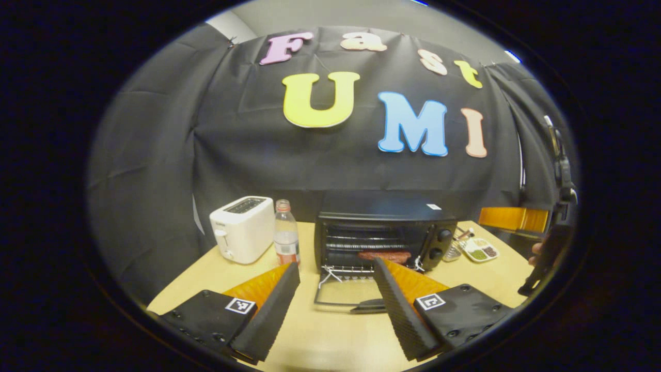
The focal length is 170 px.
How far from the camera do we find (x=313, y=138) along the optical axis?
643mm

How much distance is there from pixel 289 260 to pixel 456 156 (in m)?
0.852

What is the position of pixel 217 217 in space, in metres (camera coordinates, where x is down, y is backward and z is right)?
(0.084, -0.358, -0.302)

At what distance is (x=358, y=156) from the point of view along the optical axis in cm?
65.8

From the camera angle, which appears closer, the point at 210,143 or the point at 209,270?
the point at 209,270

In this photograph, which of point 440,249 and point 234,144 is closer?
point 440,249

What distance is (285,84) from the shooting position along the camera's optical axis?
59.5 centimetres

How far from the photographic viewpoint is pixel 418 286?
0.273 ft

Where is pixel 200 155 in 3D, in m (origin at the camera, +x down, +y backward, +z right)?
(-0.198, -0.623, -0.660)

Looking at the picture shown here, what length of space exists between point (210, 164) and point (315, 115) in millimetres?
579

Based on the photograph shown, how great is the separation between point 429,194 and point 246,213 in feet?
2.430

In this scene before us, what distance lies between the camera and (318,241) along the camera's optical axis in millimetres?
375

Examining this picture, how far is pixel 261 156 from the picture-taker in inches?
26.20

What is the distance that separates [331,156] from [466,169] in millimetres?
690

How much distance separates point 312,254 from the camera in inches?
19.64

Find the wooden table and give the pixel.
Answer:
(331, 341)

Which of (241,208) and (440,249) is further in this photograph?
(241,208)

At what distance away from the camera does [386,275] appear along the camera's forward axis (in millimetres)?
108
